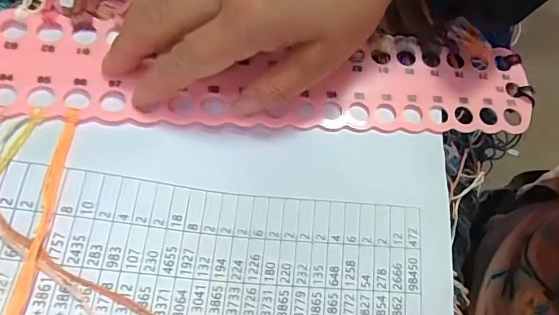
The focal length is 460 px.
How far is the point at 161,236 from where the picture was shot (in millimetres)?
223

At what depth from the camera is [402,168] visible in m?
0.24

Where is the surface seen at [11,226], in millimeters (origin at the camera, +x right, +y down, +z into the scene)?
(-112, 30, 211)

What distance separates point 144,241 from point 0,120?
0.09 m

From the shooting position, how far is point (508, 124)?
25.8 cm

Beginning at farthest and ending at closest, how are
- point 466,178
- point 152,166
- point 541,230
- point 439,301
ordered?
1. point 541,230
2. point 466,178
3. point 152,166
4. point 439,301

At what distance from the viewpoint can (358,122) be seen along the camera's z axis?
0.839ft

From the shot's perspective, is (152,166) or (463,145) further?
(463,145)

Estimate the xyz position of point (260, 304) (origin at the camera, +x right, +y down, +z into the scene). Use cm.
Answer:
(-0.8, 6.9, 21.4)

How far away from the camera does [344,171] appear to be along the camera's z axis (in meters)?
0.24

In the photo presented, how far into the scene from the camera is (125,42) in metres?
0.23

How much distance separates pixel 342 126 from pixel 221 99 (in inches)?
2.60

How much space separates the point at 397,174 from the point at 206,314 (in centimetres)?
11.9

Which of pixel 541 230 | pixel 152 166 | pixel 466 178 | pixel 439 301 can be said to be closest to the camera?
pixel 439 301

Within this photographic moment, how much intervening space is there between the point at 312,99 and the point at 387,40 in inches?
2.44

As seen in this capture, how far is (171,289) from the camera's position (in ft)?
0.70

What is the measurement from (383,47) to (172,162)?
0.14 m

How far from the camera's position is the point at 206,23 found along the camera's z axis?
21.7 cm

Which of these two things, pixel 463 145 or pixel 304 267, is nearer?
pixel 304 267

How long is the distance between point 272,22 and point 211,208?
9.2 centimetres

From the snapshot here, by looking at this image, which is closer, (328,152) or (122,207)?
(122,207)

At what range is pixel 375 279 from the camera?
0.21 metres

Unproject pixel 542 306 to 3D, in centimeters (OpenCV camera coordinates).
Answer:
(19.0, 10.8, 30.4)
